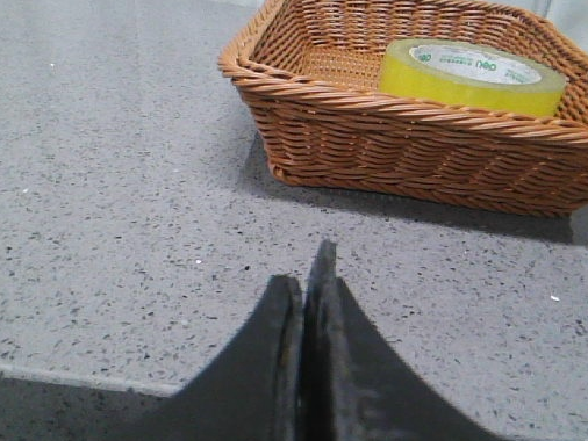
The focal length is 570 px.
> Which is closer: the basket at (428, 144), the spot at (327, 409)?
The spot at (327, 409).
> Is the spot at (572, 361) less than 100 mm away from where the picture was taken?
No.
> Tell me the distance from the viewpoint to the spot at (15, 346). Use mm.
199 mm.
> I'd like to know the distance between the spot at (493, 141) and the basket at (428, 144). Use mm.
30 mm.
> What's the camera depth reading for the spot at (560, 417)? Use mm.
199 mm.
